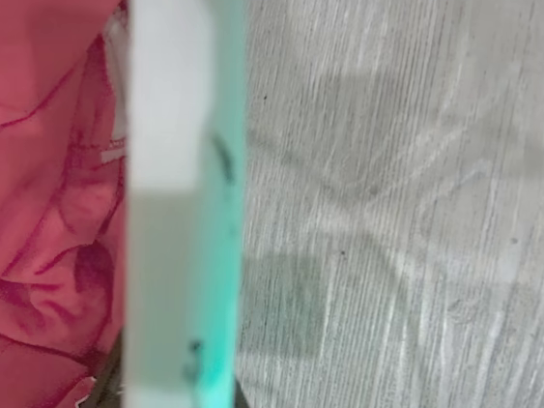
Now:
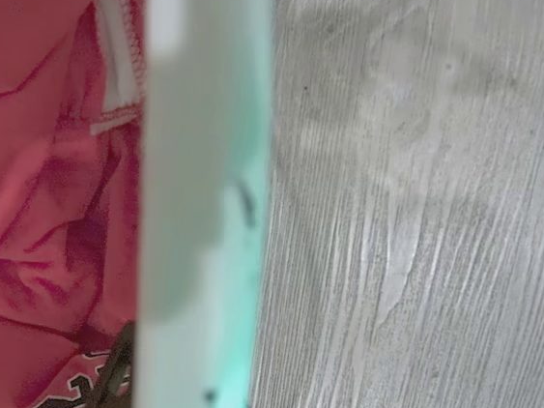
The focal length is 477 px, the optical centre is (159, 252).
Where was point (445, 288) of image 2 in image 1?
out of view
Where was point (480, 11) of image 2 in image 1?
out of view
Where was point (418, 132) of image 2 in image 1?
[477, 314]
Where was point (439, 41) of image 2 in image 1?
[503, 212]
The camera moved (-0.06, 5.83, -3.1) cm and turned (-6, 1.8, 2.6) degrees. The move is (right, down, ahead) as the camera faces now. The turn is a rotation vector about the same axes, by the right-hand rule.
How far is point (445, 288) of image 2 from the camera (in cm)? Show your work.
Same point in image 1: out of view, so can't triangulate
Depth ≈ 24.6 cm
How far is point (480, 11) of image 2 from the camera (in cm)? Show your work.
Same point in image 1: out of view, so can't triangulate
Depth ≈ 21.8 cm
